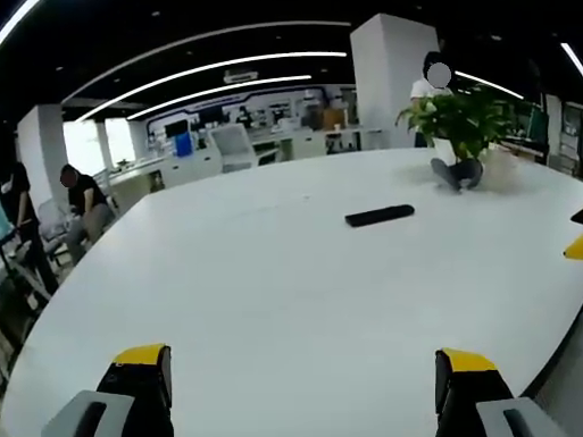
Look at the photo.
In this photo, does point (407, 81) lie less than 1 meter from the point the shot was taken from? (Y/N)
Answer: N
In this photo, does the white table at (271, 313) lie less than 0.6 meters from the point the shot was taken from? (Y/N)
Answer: Y
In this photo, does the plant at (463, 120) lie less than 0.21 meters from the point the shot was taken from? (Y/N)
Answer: N
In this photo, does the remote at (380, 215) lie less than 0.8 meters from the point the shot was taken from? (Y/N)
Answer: Y
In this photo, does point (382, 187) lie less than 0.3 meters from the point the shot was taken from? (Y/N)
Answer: N
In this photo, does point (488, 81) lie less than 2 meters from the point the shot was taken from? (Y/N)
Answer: N
